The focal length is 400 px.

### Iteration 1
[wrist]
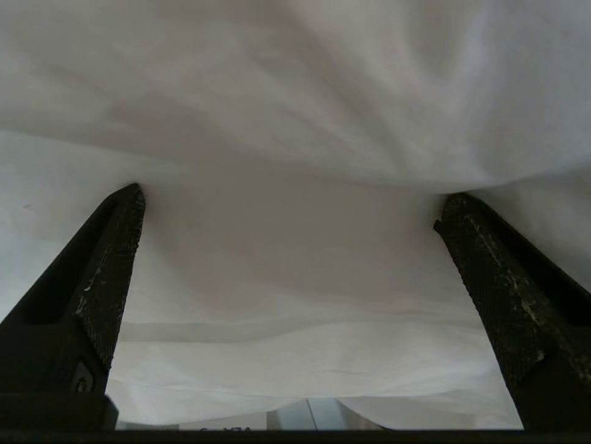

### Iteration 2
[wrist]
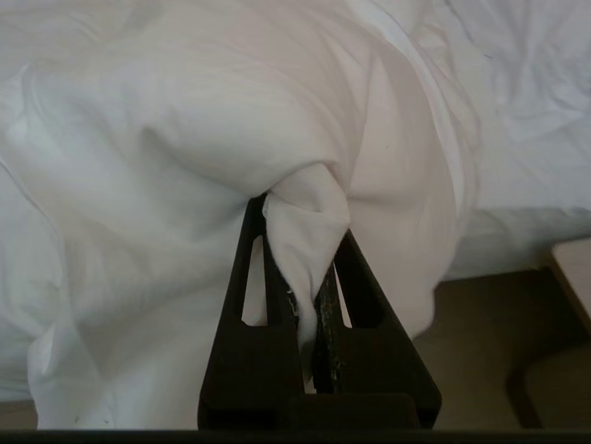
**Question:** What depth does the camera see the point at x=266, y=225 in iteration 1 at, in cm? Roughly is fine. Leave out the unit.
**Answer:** 12

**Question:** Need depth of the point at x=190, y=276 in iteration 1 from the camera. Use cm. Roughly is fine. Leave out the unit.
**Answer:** 12

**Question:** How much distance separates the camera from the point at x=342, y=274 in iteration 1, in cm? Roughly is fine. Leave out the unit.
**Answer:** 13

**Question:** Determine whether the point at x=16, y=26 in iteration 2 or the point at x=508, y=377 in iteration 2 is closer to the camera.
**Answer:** point at x=16, y=26 in iteration 2

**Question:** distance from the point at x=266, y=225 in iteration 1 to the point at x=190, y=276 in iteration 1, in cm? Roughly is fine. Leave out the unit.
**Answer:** 3

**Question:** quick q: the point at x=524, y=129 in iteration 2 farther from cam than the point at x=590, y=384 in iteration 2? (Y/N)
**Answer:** N

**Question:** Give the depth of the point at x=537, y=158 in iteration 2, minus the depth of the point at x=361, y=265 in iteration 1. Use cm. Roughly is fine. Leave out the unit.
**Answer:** 45

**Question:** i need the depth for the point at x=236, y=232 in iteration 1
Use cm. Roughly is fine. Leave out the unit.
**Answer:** 12

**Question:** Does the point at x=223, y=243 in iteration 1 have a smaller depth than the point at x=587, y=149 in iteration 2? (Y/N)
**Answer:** Y

